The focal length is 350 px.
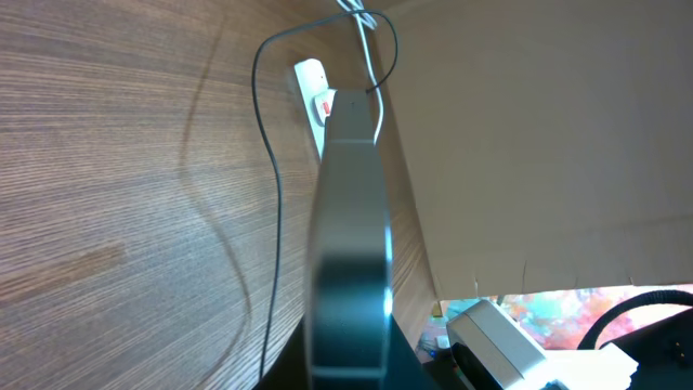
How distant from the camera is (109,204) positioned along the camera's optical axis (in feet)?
0.866

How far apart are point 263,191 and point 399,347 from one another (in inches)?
14.61

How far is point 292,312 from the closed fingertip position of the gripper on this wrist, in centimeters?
35.5

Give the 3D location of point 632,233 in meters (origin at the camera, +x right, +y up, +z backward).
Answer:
(0.612, -0.081, -0.744)

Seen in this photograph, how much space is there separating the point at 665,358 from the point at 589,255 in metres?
0.741

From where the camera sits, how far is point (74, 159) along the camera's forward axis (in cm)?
24.8

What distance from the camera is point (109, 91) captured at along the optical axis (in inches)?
10.98

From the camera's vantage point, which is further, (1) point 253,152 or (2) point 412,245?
(2) point 412,245

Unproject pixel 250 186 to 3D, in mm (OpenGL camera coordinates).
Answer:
(-111, 10, -401)

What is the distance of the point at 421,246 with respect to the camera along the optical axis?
0.920 m

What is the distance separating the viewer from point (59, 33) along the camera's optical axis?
10.02 inches

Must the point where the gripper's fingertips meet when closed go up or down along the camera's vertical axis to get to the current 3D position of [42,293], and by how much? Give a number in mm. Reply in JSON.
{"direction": "down", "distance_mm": 28}

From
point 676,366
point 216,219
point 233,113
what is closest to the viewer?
point 676,366

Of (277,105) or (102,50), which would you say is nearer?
(102,50)

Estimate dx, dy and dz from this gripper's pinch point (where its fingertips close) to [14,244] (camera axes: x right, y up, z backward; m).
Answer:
(-0.202, 0.004, -0.117)

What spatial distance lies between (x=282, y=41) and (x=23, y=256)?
1.348 ft

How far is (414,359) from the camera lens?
0.207ft

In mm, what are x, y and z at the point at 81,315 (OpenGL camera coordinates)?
(-180, -81, -235)

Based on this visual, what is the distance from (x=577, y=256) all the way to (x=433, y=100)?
494mm

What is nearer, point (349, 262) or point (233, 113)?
point (349, 262)

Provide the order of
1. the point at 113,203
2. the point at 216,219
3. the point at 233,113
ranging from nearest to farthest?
the point at 113,203 → the point at 216,219 → the point at 233,113

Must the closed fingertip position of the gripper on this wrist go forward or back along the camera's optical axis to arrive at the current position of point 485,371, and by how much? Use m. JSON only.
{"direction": "forward", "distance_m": 0.052}

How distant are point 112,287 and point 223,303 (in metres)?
0.106

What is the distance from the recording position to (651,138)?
703 millimetres

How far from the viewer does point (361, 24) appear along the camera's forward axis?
2.549ft

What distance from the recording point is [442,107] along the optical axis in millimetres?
859

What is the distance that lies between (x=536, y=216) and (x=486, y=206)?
0.112 m
